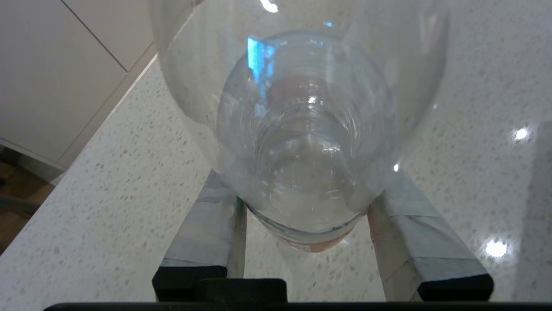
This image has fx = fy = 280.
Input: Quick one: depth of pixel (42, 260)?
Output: 20.7 centimeters
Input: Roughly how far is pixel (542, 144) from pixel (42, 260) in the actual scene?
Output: 35.9 centimeters
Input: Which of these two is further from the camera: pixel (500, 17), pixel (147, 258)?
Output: Pixel (500, 17)
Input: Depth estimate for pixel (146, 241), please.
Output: 19.9 centimeters
